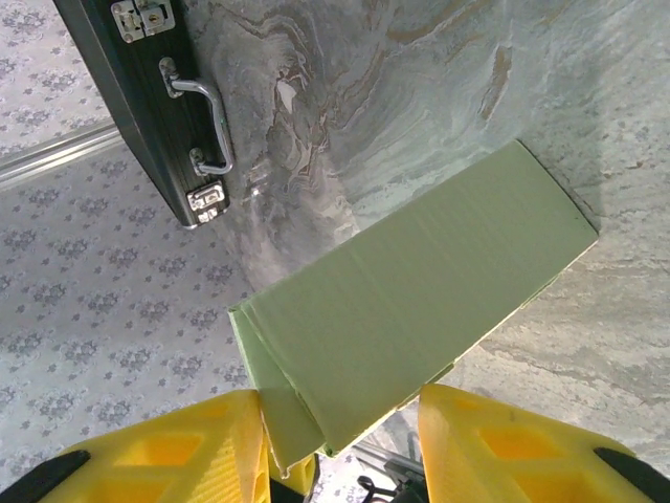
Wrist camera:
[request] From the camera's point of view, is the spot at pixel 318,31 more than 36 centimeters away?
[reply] no
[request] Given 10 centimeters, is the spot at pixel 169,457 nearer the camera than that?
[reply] yes
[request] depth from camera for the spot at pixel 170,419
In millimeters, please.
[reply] It's 75 millimeters away.
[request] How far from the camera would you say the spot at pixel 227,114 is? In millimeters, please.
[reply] The depth is 353 millimeters.
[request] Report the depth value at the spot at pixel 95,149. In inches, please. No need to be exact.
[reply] Close to 31 inches.
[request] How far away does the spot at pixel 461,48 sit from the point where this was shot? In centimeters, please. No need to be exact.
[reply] Somewhere near 13 centimeters.
